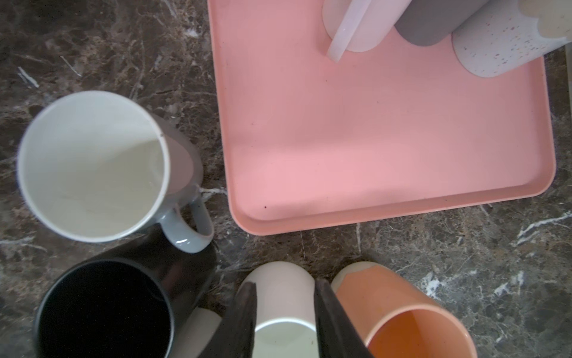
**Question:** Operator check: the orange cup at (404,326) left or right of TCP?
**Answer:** Pretty sure it's right.

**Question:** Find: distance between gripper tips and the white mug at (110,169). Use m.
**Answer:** The white mug at (110,169) is 0.160 m away.

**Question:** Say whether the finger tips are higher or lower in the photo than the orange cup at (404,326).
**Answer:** In the photo, the finger tips appear higher than the orange cup at (404,326).

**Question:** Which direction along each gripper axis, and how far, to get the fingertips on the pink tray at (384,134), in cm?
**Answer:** The fingertips will meet the pink tray at (384,134) after a gripper-frame move of 11.7 cm to the right, 2.4 cm up and 16.4 cm forward.

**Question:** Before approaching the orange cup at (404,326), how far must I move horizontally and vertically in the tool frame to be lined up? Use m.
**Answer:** The gripper should go 0.122 m to the right and 0.131 m down.

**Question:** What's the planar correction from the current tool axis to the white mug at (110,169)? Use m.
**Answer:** Aligning the claw with the white mug at (110,169) in the gripper's frame takes 0.136 m to the left and 0.022 m up.

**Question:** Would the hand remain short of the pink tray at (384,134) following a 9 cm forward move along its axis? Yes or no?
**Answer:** Yes.

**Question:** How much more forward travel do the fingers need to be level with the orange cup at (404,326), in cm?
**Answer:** 5.5 cm.

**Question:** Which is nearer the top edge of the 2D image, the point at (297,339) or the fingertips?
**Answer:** The fingertips are nearer the top of the 2D image than the point at (297,339).

